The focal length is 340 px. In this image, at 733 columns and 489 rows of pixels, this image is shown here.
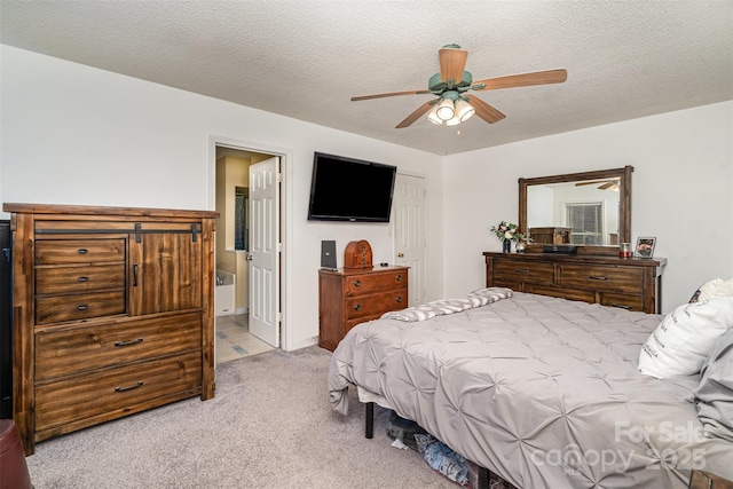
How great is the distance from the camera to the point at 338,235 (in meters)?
4.19

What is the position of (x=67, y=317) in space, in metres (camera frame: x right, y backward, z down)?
(-1.84, -2.11, 0.45)

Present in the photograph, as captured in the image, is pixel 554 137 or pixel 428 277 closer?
pixel 554 137

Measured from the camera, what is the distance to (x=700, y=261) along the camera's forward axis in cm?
338

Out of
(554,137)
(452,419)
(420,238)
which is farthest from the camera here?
(420,238)

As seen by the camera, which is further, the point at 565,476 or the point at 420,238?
the point at 420,238

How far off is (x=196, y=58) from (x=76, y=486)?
8.68 feet

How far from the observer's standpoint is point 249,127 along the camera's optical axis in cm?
339

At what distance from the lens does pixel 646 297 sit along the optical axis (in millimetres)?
3281

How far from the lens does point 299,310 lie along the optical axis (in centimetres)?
384

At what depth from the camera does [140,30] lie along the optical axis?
2098 millimetres

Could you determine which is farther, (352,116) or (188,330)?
(352,116)

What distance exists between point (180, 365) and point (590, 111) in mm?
4349

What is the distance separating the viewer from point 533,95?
303 cm

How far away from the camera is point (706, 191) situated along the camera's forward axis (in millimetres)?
3336

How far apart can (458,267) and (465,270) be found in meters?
0.13

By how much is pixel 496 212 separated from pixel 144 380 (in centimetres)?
445

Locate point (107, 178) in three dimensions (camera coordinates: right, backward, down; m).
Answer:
(-2.01, -2.66, -0.51)

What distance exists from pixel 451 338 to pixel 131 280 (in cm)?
211

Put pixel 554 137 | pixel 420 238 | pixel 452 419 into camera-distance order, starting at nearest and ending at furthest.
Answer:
pixel 452 419 → pixel 554 137 → pixel 420 238

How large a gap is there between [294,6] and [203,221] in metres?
1.57

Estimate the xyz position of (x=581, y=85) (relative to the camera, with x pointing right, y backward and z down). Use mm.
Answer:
(1765, -2828, -1309)

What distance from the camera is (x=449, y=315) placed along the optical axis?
7.92ft
